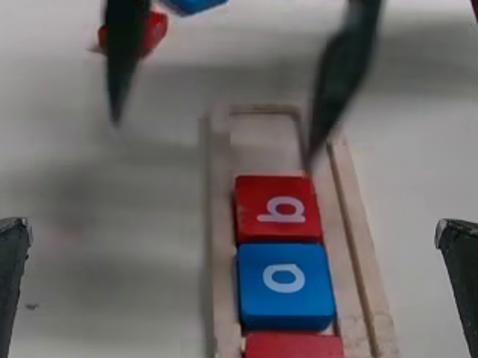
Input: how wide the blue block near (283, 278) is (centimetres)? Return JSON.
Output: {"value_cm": 3.1}
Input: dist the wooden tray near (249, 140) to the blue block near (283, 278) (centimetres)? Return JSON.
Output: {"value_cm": 8.2}
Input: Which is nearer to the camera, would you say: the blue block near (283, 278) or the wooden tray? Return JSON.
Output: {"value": "blue block"}
